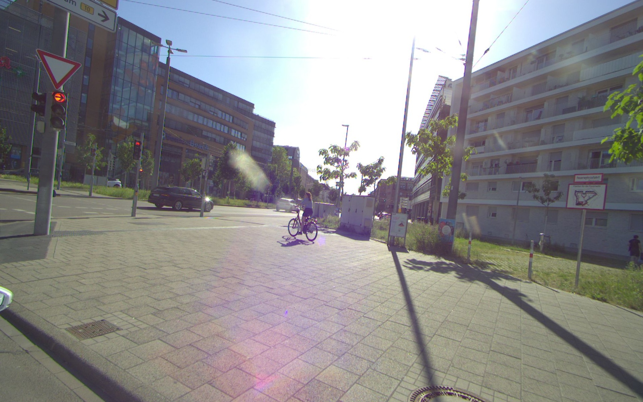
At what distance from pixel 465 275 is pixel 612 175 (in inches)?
1218

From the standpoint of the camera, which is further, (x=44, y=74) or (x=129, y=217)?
(x=129, y=217)

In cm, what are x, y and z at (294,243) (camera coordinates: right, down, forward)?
(-93, 103, 1074)

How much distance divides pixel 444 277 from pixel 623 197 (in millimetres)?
30991

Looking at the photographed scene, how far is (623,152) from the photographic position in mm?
8936

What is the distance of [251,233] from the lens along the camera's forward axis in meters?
12.2

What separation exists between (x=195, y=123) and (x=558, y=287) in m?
82.2

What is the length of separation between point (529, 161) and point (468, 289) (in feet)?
124

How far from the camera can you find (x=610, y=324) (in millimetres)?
5071

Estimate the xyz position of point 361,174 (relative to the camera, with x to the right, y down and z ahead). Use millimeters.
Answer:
(3722, -3339, 31802)

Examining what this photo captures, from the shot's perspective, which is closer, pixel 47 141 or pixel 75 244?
pixel 75 244

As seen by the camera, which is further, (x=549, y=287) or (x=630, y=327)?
(x=549, y=287)

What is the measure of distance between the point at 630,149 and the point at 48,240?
13711 millimetres

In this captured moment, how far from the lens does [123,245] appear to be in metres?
7.48

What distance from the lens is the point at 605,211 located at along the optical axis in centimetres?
737

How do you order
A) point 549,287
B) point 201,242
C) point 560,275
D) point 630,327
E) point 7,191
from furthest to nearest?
point 7,191 → point 560,275 → point 201,242 → point 549,287 → point 630,327

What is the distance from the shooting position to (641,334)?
15.8 ft

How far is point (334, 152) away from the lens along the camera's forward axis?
2403 cm

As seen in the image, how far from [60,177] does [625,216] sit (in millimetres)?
75062

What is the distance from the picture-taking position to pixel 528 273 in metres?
9.41

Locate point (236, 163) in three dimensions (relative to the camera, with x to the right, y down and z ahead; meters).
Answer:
(-9.29, -4.76, 35.43)

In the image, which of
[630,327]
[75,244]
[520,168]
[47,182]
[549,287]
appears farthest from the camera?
[520,168]

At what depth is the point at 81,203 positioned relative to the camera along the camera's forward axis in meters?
17.6
